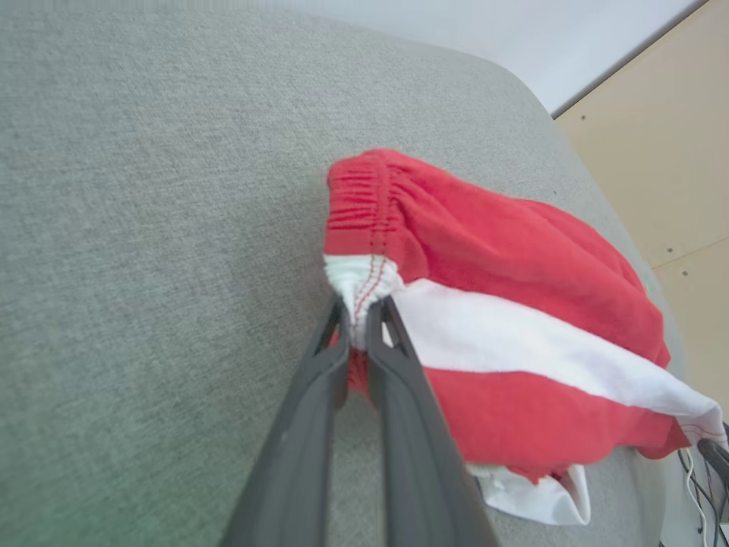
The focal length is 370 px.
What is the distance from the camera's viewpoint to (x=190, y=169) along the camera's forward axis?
0.438ft

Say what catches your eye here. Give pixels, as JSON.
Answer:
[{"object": "stretchy waistband", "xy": [361, 202]}]

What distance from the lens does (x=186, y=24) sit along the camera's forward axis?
173 millimetres

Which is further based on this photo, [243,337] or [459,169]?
[459,169]

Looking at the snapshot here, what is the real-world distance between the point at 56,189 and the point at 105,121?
0.113 feet

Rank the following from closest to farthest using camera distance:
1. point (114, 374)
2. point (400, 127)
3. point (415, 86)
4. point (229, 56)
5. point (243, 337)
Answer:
point (114, 374)
point (243, 337)
point (229, 56)
point (400, 127)
point (415, 86)

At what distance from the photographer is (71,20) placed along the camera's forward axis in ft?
0.443

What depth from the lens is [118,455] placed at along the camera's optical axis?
0.086 metres

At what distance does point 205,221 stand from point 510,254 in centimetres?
10.5

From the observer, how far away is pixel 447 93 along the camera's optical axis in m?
0.327

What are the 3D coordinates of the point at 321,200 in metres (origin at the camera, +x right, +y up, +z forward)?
(-0.020, 0.033, 0.166)

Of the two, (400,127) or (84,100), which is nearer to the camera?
(84,100)

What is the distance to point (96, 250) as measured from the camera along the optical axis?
4.03 inches

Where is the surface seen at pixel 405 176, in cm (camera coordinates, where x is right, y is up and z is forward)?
(1.2, 3.0, 11.4)

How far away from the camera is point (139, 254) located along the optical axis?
10.9 centimetres

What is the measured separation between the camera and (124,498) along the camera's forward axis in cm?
8.4

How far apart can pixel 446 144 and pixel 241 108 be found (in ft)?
0.517

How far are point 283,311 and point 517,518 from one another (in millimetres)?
137
